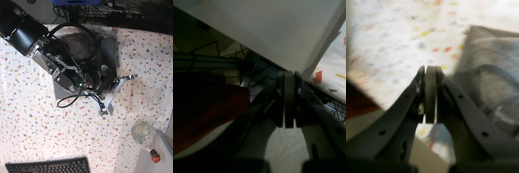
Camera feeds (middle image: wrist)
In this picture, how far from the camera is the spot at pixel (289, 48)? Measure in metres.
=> Roughly 0.151 m.
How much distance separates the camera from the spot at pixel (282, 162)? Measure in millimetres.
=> That's 994 mm.
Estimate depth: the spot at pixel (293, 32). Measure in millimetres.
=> 147 mm.
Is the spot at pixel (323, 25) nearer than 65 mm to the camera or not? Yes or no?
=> no
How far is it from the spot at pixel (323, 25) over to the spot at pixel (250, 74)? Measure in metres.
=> It's about 0.825 m.
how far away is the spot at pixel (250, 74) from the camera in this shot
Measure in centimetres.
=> 94.9 cm from the camera.
